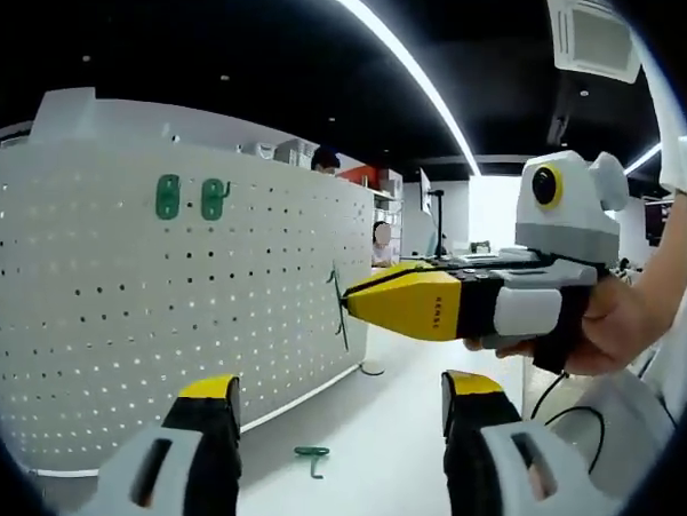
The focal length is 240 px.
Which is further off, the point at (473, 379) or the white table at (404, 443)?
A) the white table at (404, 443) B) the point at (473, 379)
A
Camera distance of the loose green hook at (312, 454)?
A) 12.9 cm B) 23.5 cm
B
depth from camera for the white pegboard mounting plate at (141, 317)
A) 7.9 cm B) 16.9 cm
B
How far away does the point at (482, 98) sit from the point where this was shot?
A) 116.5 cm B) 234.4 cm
B
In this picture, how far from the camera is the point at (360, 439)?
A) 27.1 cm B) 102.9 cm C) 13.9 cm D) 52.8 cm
A
